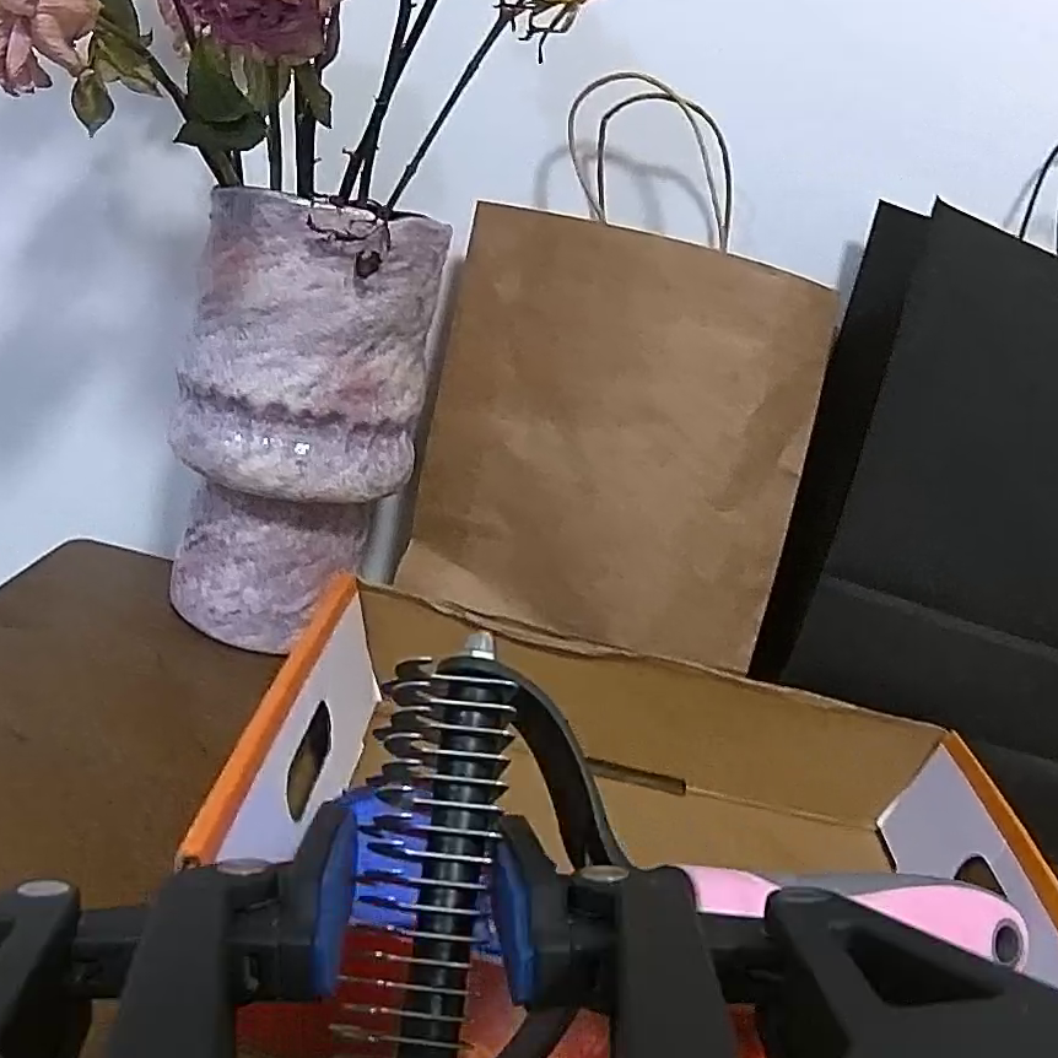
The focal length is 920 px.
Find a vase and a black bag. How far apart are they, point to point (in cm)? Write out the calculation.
Vase: at (297, 426), depth ≈ 43.1 cm
Black bag: at (1034, 524), depth ≈ 40.1 cm
Gap in the image plane ≈ 38.2 cm
Depth gap = 43.1 - 40.1 = 3.0 cm
Distance = sqrt(gap in the image plane^2 + depth gap^2) = sqrt(38.2^2 + 3.0^2) = 38.3 cm
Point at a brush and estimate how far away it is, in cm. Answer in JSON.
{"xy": [451, 868], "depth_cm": 14.0}
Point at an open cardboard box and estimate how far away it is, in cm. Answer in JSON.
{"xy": [776, 770], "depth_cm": 44.5}
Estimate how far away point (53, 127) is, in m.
0.510
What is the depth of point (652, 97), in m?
0.426
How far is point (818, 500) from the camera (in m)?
0.453
